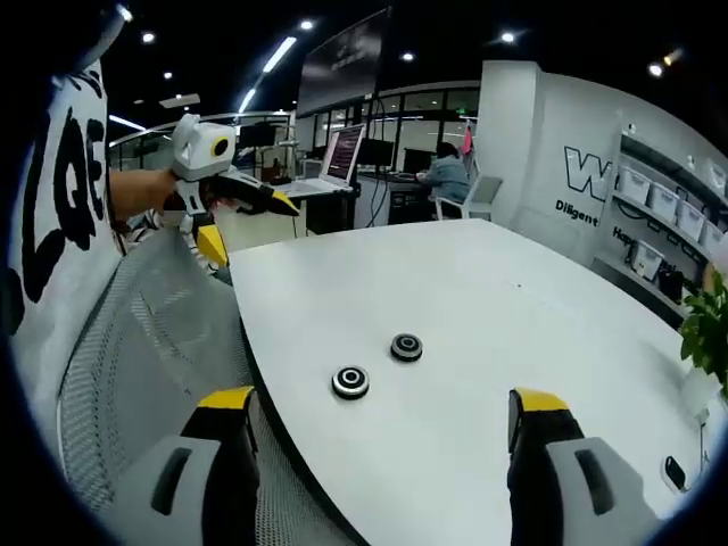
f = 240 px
**Question:** Estimate, in the real 3D scene, the distance from point (234, 270) to point (289, 214). A rough figure will do.
**Answer:** 282 millimeters

**Question:** Am I right that point (234, 270) is closer to the camera than point (556, 215), or not?
**Answer:** yes

**Question:** What's the distance between point (552, 181) and point (218, 156)? A rough figure will do.
**Answer:** 2880 millimeters

